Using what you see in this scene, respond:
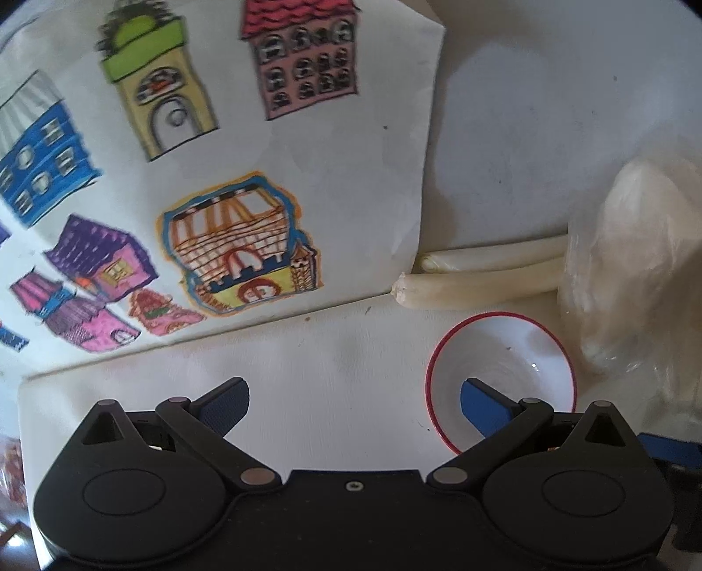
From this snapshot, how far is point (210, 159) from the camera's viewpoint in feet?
0.38

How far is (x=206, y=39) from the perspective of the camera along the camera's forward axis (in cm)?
7.2

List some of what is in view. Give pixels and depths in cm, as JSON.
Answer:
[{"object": "bowl", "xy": [522, 351], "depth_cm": 18.2}]

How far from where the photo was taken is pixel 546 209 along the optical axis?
0.19 m

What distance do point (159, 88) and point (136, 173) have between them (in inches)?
1.60

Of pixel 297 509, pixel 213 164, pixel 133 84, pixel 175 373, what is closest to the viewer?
pixel 297 509

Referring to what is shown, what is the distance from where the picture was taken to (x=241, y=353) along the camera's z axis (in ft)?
0.72

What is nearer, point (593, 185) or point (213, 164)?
point (213, 164)

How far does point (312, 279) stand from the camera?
19.9 centimetres

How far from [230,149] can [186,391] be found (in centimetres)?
17.4

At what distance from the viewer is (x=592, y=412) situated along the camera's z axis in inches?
2.99

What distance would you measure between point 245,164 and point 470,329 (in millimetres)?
144

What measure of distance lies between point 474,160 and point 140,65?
0.15 metres

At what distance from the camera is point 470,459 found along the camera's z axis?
63mm

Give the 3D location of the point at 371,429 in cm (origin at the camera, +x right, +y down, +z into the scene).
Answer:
(1.1, 7.8, 19.1)

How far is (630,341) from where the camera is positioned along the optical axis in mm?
134

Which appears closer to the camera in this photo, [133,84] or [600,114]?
[133,84]

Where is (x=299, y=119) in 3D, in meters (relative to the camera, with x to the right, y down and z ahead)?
(-0.021, -0.070, 0.111)
